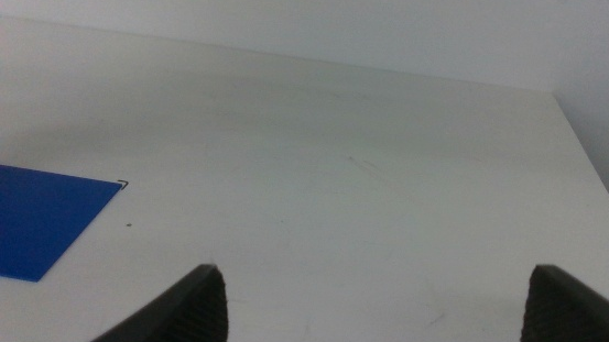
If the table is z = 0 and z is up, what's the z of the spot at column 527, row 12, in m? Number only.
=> 0.10
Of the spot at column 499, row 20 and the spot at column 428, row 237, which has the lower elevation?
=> spot at column 428, row 237
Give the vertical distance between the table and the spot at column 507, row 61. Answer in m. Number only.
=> 0.04
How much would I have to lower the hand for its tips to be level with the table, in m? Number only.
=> 0.15
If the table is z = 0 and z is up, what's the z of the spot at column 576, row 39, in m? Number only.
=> 0.08
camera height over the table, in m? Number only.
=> 0.24
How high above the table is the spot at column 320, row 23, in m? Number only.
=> 0.05
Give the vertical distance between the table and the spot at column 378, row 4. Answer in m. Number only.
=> 0.09
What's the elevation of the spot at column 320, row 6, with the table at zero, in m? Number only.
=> 0.07
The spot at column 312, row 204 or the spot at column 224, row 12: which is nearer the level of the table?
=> spot at column 312, row 204
